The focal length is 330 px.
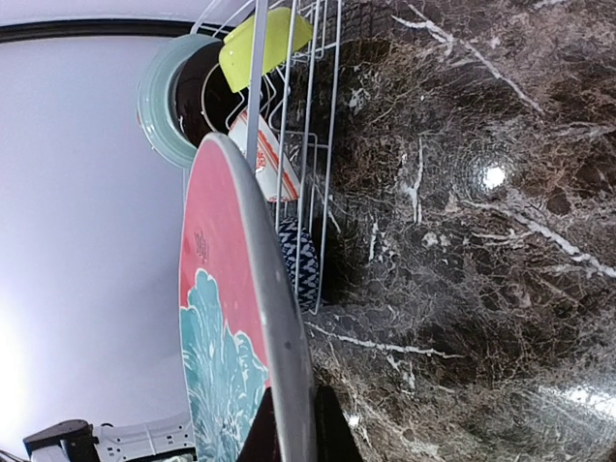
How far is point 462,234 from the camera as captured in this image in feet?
0.753

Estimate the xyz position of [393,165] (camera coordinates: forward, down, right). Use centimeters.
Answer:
(28.5, -5.8, 7.6)

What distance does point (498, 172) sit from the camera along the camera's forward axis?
0.199 m

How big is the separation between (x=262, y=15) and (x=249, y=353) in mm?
255

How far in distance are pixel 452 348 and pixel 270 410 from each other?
214 millimetres

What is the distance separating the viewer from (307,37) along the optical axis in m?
0.280

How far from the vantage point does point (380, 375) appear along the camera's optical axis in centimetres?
32.0

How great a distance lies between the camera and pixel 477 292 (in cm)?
22.1

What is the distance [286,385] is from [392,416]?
0.992 feet

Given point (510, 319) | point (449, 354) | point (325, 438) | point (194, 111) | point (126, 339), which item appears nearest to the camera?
point (325, 438)

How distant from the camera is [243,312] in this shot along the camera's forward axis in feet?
0.513

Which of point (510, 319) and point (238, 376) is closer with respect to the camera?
point (238, 376)

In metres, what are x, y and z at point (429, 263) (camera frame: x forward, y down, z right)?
(0.260, 0.027, 0.100)

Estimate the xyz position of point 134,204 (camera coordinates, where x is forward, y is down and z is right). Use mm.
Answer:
(614, -54, -355)

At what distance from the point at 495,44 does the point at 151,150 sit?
0.631 metres

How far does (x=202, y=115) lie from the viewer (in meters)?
0.371

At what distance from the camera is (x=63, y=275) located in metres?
0.545

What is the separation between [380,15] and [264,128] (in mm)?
159

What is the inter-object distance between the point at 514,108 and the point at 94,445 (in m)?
0.646

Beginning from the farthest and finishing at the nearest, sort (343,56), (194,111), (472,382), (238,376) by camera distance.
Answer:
(194,111) → (343,56) → (472,382) → (238,376)

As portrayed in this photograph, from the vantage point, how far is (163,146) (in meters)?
0.404

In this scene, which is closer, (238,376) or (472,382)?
(238,376)

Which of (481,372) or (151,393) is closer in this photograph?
(481,372)
